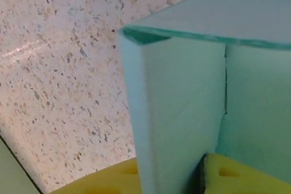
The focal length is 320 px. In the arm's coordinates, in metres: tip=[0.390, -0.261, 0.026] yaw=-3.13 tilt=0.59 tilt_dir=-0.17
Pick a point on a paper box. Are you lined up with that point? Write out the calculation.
Paper box: pixel (176, 114)
Going straight down, the gripper lands at: (207, 143)
Offset right in the image ≈ 0.010 m (as if seen from straight overhead; perspective puts the point's pixel left of the landing spot)
Offset up in the image ≈ 0.032 m
Image right, in the arm's axes = (cos(yaw), sin(yaw)) = (cos(-3.13), sin(-3.13)) = (-1.000, -0.012)
Image up, in the arm's axes = (-sin(yaw), cos(yaw)) = (0.012, -1.000)
Move = offset right · image right + offset up · image up = 0.010 · (-1.000, -0.012) + 0.032 · (0.012, -1.000) = (-0.010, -0.032) m
Target = tip + move = (0.390, -0.261) + (-0.010, -0.032) = (0.380, -0.293) m
Distance to move = √((-0.010)² + (-0.032)²) = 0.034 m
Lined up (within 0.02 m)? 0.034 ≥ 0.02, so no
